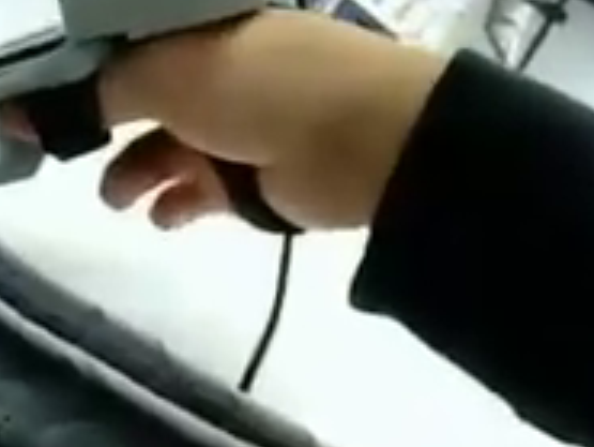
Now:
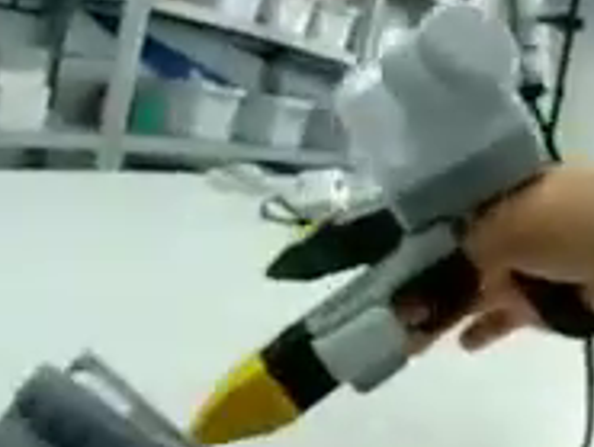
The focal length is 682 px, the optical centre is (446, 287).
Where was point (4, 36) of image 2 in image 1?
out of view
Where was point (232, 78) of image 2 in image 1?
out of view
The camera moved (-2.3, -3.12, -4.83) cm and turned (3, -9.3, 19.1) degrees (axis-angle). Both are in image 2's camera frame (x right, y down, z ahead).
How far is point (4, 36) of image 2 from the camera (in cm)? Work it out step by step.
In image 1: out of view, so can't triangulate
Depth by eye ~ 226.8 cm
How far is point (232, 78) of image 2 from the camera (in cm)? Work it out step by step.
In image 1: out of view, so can't triangulate
Depth by eye ~ 363.0 cm
